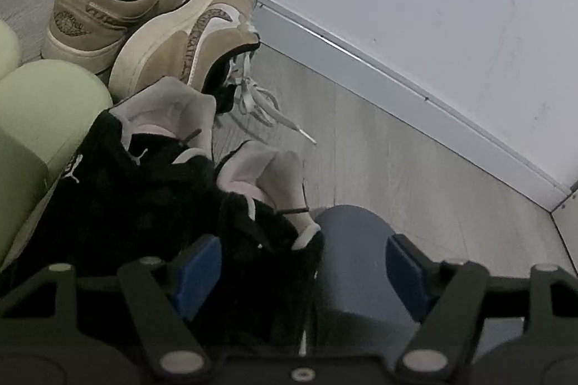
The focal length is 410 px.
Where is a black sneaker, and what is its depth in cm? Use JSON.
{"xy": [135, 194], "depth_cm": 19.5}
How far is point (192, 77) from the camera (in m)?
0.302
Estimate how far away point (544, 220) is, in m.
0.690
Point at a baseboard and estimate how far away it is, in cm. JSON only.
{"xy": [286, 30], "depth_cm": 56.2}
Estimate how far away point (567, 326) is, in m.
0.060
